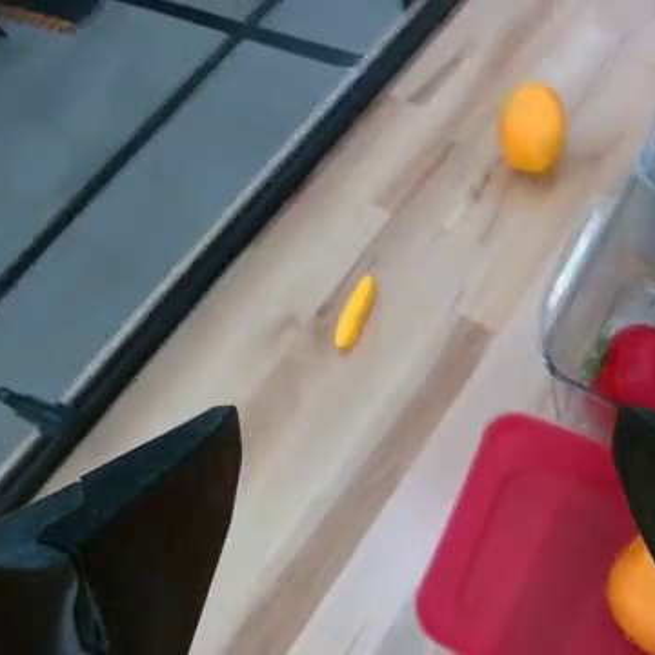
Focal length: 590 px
> To crop this photo so the yellow elongated fruit at pixel (x=357, y=308) is cut out but the orange oval fruit at pixel (x=532, y=126) stays in, which side should be trimmed: left or right?
left
> If the camera were level and pointing due south, would the orange oval fruit at pixel (x=532, y=126) be toward the west or east?
west
